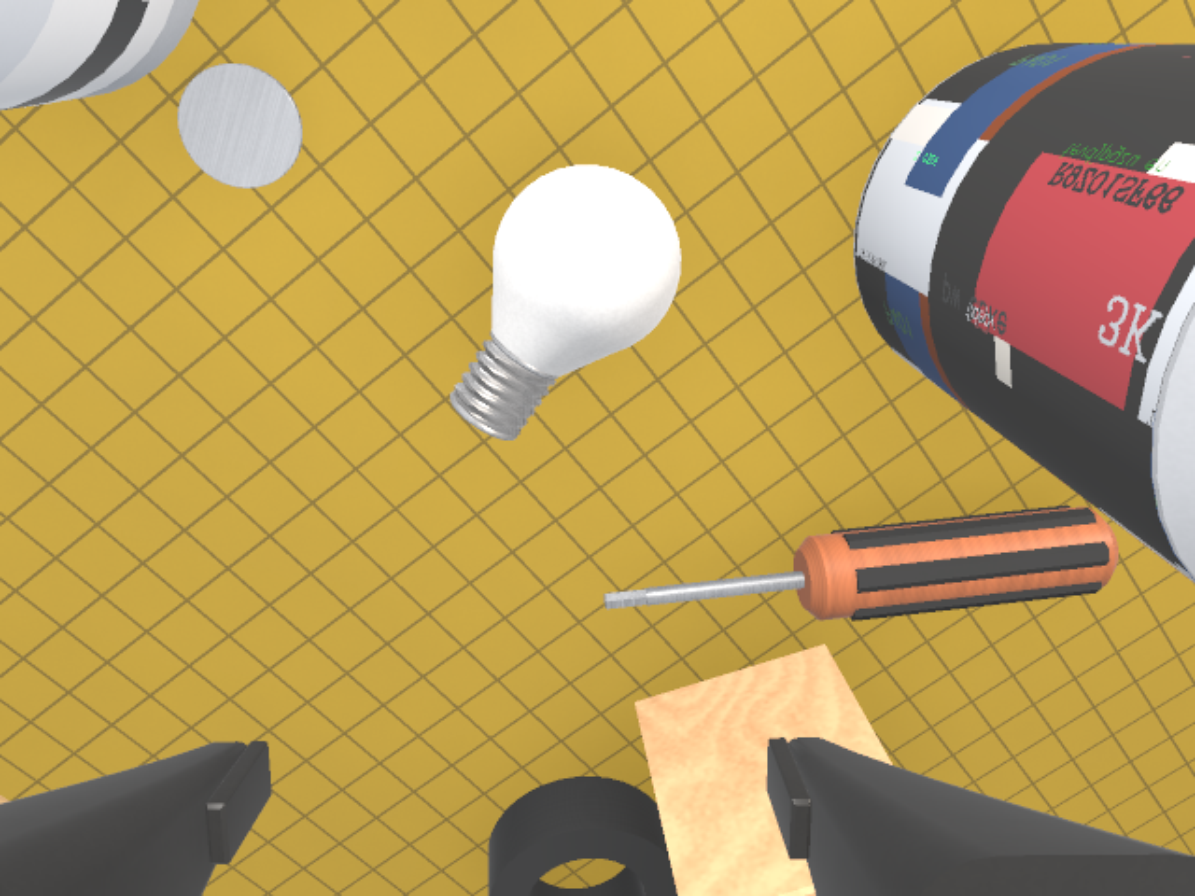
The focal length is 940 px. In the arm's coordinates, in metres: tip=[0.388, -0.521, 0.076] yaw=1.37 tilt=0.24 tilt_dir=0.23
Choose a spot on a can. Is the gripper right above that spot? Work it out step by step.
Can: at (1054, 266)
Where the gripper would land: (504, 453)
Offset right in the image ~ 0.078 m
Offset up in the image ~ 0.059 m
Image right, in the arm's axes = (cos(yaw), sin(yaw)) = (cos(1.37), sin(1.37)) = (0.199, 0.980)
Image up, in the arm's axes = (-sin(yaw), cos(yaw)) = (-0.980, 0.199)
Move = offset right * image right + offset up * image up = 0.078 * (0.199, 0.980) + 0.059 * (-0.980, 0.199) = (-0.042, 0.088) m
Target = tip + move = (0.388, -0.521) + (-0.042, 0.088) = (0.346, -0.433) m
Distance to move = sqrt((-0.042)**2 + 0.088**2) = 0.098 m
Lined up (within 0.02 m)? 0.098 >= 0.02, so no
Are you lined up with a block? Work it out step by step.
Block: at (729, 768)
Where the gripper would land: (504, 453)
Offset right in the image ~ 0.050 m
Offset up in the image ~ -0.068 m
Image right, in the arm's axes = (cos(yaw), sin(yaw)) = (cos(1.37), sin(1.37)) = (0.199, 0.980)
Image up, in the arm's axes = (-sin(yaw), cos(yaw)) = (-0.980, 0.199)
Move = offset right * image right + offset up * image up = 0.050 * (0.199, 0.980) + (-0.068) * (-0.980, 0.199) = (0.077, 0.035) m
Target = tip + move = (0.388, -0.521) + (0.077, 0.035) = (0.465, -0.486) m
Distance to move = sqrt(0.077**2 + 0.035**2) = 0.085 m
Lined up (within 0.02 m)? 0.085 >= 0.02, so no
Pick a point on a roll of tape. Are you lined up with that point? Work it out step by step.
Roll of tape: at (579, 831)
Where the gripper would land: (504, 453)
Offset right in the image ~ 0.015 m
Offset up in the image ~ -0.099 m
Image right, in the arm's axes = (cos(yaw), sin(yaw)) = (cos(1.37), sin(1.37)) = (0.199, 0.980)
Image up, in the arm's axes = (-sin(yaw), cos(yaw)) = (-0.980, 0.199)
Move = offset right * image right + offset up * image up = 0.015 * (0.199, 0.980) + (-0.099) * (-0.980, 0.199) = (0.100, -0.005) m
Target = tip + move = (0.388, -0.521) + (0.100, -0.005) = (0.488, -0.526) m
Distance to move = sqrt(0.100**2 + (-0.005)**2) = 0.100 m
Lined up (within 0.02 m)? 0.100 >= 0.02, so no
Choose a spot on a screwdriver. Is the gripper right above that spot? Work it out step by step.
Screwdriver: at (928, 566)
Where the gripper would land: (504, 453)
Offset right in the image ~ 0.098 m
Offset up in the image ~ -0.024 m
Image right, in the arm's axes = (cos(yaw), sin(yaw)) = (cos(1.37), sin(1.37)) = (0.199, 0.980)
Image up, in the arm's axes = (-sin(yaw), cos(yaw)) = (-0.980, 0.199)
Move = offset right * image right + offset up * image up = 0.098 * (0.199, 0.980) + (-0.024) * (-0.980, 0.199) = (0.043, 0.091) m
Target = tip + move = (0.388, -0.521) + (0.043, 0.091) = (0.431, -0.430) m
Distance to move = sqrt(0.043**2 + 0.091**2) = 0.101 m
Lined up (within 0.02 m)? 0.101 >= 0.02, so no
